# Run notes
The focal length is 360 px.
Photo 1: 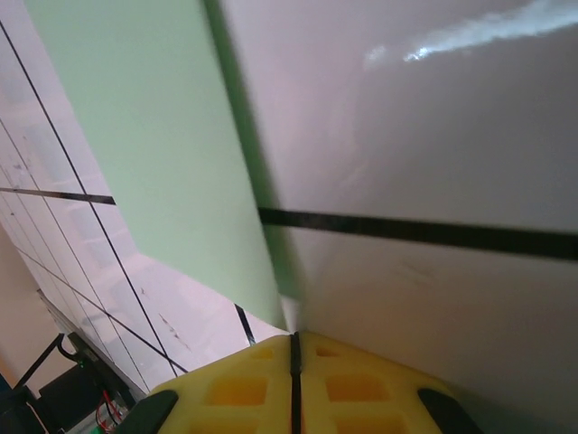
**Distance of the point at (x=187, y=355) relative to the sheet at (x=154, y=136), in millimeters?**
119mm

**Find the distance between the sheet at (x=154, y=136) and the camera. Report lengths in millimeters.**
96mm

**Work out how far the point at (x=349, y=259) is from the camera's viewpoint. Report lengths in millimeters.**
69mm

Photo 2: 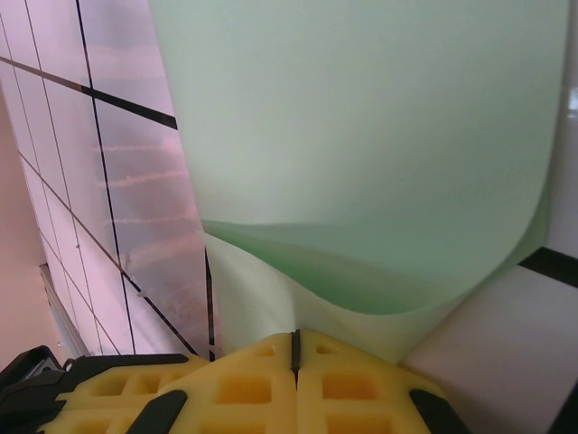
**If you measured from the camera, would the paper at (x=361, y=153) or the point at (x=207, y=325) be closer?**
the paper at (x=361, y=153)

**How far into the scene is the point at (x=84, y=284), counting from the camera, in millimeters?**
319mm

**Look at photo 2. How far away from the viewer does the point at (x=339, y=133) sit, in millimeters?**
70mm

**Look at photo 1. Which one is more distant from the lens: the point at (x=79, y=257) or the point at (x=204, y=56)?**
the point at (x=79, y=257)

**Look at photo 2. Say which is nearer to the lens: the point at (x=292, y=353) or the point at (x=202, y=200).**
the point at (x=292, y=353)

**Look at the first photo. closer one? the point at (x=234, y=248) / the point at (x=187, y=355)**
the point at (x=234, y=248)

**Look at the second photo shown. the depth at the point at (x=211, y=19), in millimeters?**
89mm

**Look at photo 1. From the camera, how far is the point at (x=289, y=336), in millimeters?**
87mm

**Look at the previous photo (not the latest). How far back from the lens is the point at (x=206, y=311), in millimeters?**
132mm

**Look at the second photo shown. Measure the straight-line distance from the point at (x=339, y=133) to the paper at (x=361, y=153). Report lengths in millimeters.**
6mm

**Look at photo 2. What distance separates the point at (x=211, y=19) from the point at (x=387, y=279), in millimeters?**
76mm

